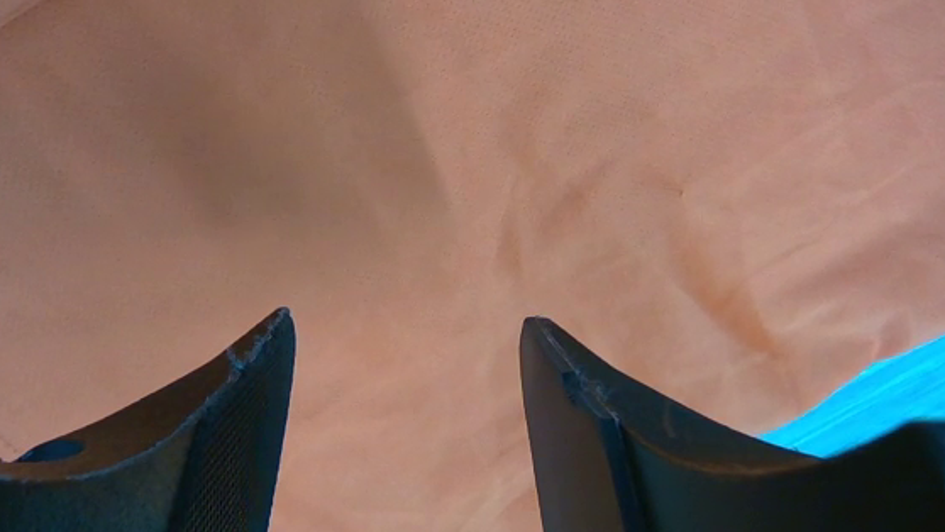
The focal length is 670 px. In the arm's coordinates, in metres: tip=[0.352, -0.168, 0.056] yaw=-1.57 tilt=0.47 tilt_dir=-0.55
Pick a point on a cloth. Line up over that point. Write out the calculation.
Cloth: pixel (419, 92)
Going straight down, the gripper lands at: (374, 242)
Error right in the picture: about 0.013 m
Error up in the picture: about 0.041 m
Picture right, in the arm's axes = (cos(yaw), sin(yaw)) = (cos(-1.57), sin(-1.57)) = (0.001, -1.000)
Picture up, in the arm's axes = (-sin(yaw), cos(yaw)) = (1.000, 0.001)
Move = error right * picture right + error up * picture up = 0.013 * (0.001, -1.000) + 0.041 * (1.000, 0.001) = (0.041, -0.013) m
Target = tip + move = (0.352, -0.168) + (0.041, -0.013) = (0.393, -0.181) m
Distance to move = sqrt(0.041^2 + (-0.013)^2) = 0.043 m
Already lined up (within 0.02 m)? 0.043 >= 0.02, so no
